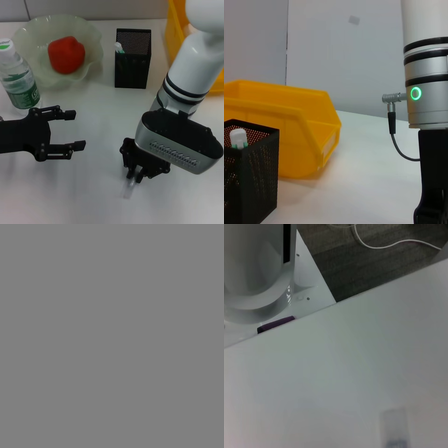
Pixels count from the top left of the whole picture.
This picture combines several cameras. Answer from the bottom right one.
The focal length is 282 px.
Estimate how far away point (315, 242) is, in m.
1.171
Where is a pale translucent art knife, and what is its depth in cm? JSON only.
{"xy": [394, 427], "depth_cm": 19.5}
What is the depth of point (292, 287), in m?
0.724
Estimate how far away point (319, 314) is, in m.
0.215
